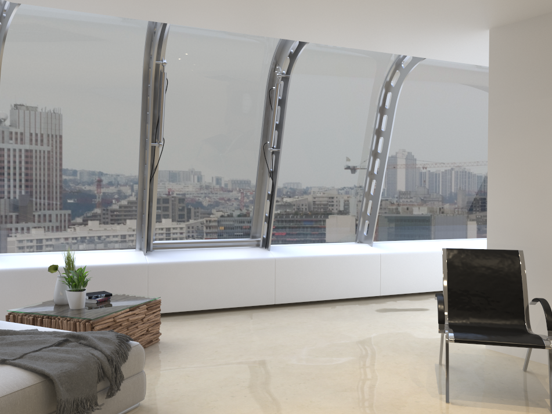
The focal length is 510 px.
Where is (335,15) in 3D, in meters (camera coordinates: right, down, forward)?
(0.50, -1.61, 4.33)

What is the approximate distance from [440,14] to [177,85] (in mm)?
2935

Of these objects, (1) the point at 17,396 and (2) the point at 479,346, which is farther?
(2) the point at 479,346

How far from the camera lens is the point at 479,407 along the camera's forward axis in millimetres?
3365

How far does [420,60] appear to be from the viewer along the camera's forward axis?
6.13 meters

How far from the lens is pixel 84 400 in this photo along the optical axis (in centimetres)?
281

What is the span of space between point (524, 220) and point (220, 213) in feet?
11.6

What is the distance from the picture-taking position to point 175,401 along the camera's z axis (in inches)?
136

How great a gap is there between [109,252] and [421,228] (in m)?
4.51

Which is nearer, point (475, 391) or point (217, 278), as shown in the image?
point (475, 391)

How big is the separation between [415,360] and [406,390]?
736 mm

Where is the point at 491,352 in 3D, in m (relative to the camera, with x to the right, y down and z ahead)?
(1.93, 1.30, 4.59)

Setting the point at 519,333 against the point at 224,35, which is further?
the point at 224,35

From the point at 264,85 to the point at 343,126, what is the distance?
1.24m

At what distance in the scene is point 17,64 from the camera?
5208 millimetres

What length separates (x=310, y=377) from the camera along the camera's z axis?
3928 mm

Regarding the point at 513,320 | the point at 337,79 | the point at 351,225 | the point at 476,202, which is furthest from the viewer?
the point at 476,202

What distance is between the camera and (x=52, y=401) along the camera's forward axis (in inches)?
107

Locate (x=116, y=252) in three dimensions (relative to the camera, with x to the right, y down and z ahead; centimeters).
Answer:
(-183, 53, 593)

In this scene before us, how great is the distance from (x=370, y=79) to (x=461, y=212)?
9.01 ft

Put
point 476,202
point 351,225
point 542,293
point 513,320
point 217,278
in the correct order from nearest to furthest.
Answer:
point 513,320 → point 542,293 → point 217,278 → point 351,225 → point 476,202

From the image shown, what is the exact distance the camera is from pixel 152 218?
5960 mm

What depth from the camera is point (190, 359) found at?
14.3 feet
